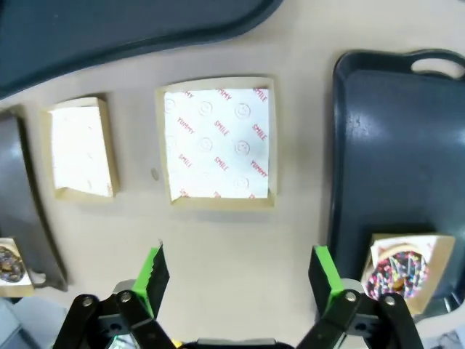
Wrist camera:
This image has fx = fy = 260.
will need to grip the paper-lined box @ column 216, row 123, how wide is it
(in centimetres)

Around 14 centimeters

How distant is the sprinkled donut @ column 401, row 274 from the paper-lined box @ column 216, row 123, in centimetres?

Around 31 centimeters

